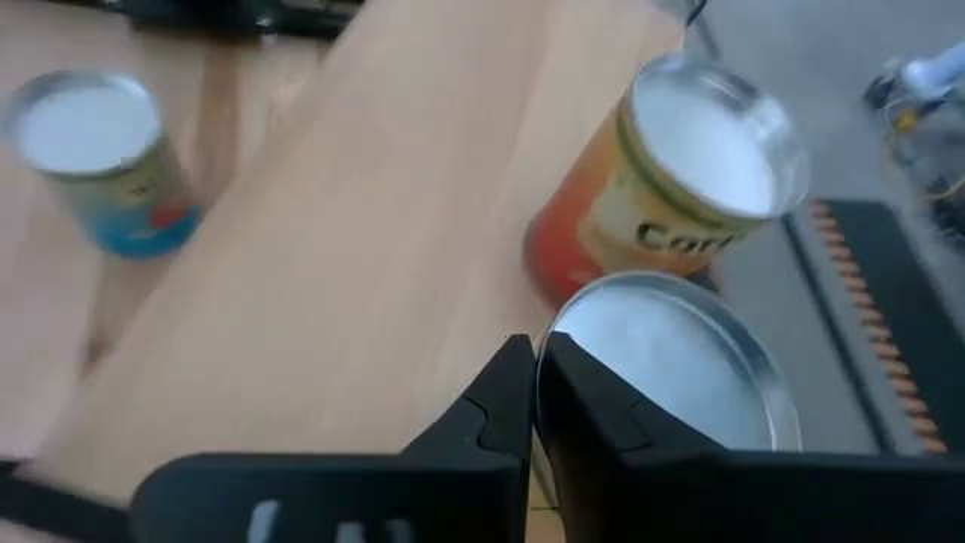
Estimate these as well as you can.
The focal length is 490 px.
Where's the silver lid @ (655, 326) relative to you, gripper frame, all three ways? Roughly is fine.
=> 1 in to the right, 0 in up, 0 in forward
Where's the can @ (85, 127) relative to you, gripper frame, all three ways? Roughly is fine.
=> 9 in to the left, 2 in up, 7 in forward
